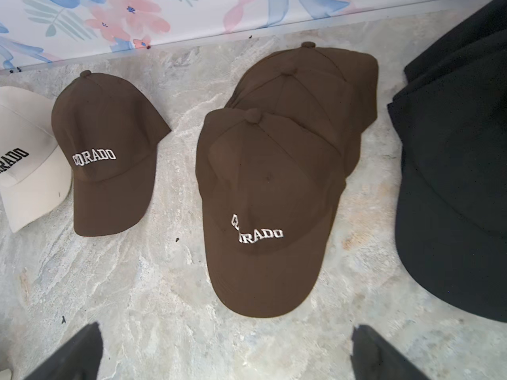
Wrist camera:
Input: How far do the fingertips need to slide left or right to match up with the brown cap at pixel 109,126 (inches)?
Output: 6.9 in left
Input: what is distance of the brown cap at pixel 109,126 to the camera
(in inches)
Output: 15.0 in
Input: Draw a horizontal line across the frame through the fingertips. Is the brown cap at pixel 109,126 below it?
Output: no
